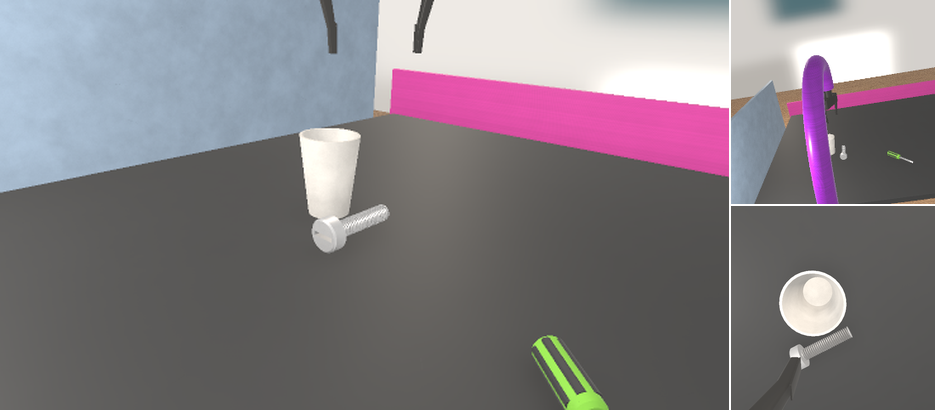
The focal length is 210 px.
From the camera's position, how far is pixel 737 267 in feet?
1.043

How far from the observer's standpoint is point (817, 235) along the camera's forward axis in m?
0.309

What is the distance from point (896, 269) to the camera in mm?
323

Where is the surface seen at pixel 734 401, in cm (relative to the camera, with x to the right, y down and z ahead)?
(-17.6, 16.7, 37.0)

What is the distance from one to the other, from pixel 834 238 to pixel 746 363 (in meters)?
0.255

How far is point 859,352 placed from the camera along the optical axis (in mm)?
353

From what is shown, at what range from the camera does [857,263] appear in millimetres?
320

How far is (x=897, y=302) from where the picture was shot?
13.17 inches

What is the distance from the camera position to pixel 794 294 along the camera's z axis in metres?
0.274

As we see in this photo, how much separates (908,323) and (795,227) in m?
0.236

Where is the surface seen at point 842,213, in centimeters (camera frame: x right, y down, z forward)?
(1.4, -13.9, 30.3)

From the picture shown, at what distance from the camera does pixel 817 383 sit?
0.365 meters

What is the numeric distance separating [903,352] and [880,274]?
0.141 metres

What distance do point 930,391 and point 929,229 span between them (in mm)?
278

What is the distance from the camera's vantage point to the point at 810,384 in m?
0.365

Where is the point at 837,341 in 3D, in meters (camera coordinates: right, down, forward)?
(0.008, 0.052, 0.319)
